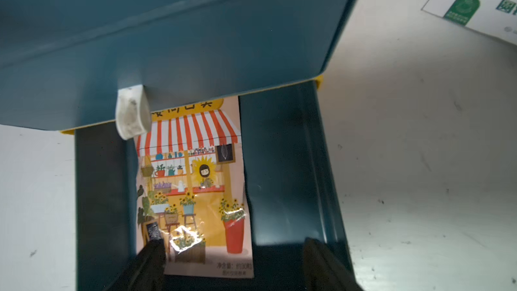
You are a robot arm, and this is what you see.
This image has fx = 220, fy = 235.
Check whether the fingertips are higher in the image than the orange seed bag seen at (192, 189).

No.

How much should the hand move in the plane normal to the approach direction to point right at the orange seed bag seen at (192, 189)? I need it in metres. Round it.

It's 0.04 metres to the left and 0.05 metres down in the gripper's frame.

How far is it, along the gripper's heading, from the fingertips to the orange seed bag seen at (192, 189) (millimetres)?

Estimated 95 millimetres.

